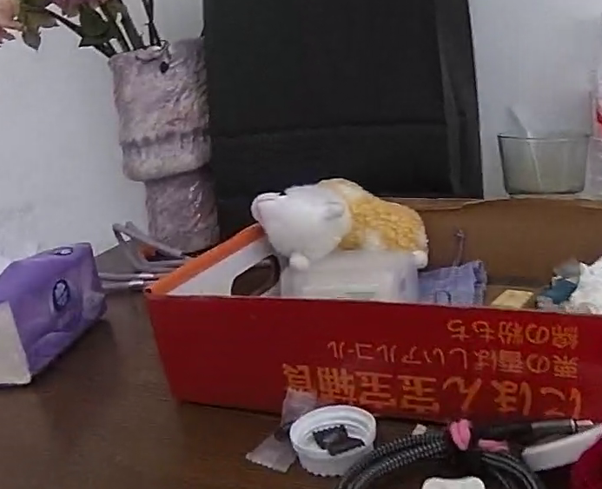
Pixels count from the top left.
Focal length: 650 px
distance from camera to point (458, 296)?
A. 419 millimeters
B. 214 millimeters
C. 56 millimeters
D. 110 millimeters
A. 419 millimeters
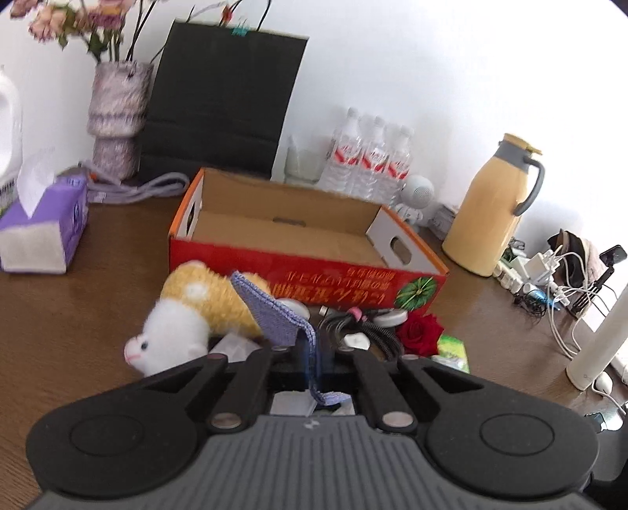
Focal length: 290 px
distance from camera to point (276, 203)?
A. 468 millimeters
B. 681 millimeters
A. 468 millimeters
